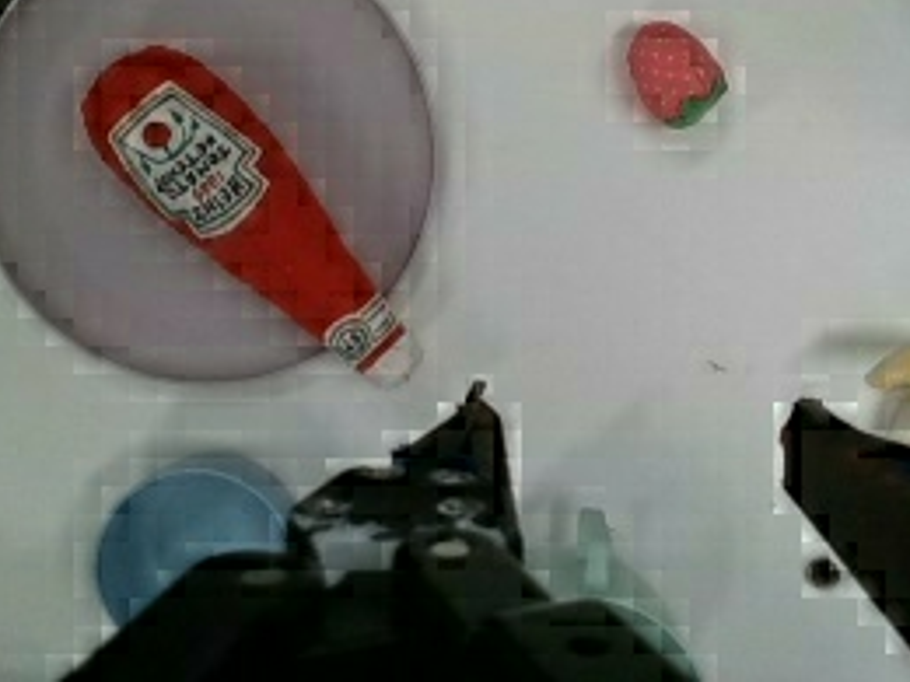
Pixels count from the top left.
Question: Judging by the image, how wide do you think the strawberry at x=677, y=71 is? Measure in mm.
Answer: It's about 59 millimetres across.

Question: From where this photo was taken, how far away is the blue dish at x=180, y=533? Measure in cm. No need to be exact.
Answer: The blue dish at x=180, y=533 sits about 55 centimetres away.

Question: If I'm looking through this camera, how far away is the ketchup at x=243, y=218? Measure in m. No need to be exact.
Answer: Roughly 0.53 metres.

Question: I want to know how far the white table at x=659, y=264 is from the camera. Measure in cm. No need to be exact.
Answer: 59 centimetres.

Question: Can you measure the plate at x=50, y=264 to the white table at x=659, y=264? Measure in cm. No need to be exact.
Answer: 32 centimetres

